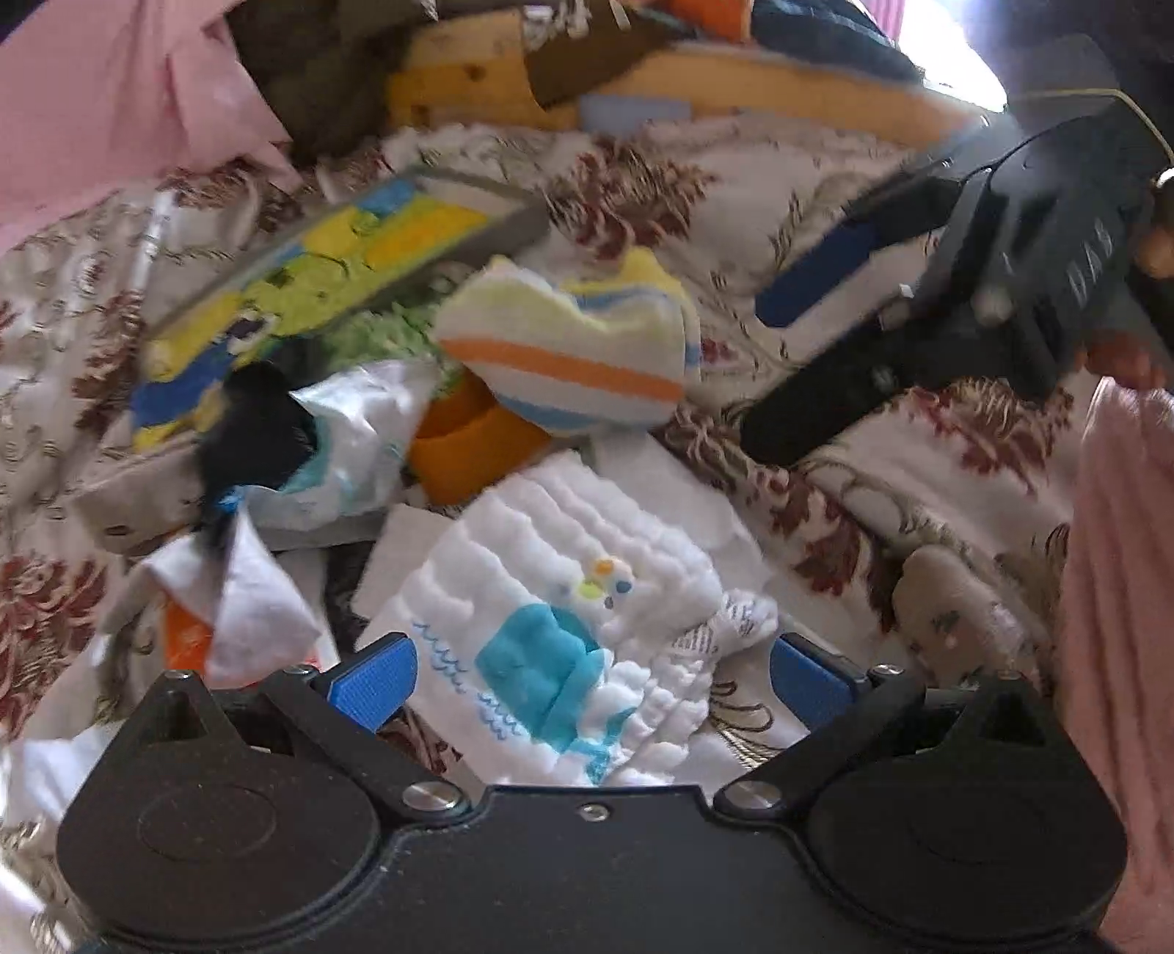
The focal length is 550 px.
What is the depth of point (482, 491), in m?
0.251
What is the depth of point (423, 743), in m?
0.187
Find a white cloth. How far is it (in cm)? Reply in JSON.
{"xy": [565, 646], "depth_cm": 18.4}
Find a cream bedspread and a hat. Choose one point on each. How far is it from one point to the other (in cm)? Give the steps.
Cream bedspread: pixel (880, 478), depth ≈ 23.3 cm
Hat: pixel (573, 352), depth ≈ 22.0 cm
Offset in the image plane ≈ 15.2 cm
Depth offset = 23.3 − 22.0 = 1.3 cm
Total distance = √(offset in the image plane² + depth offset²) = √(15.2² + 1.3²) = 15.3 cm
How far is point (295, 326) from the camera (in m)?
0.390
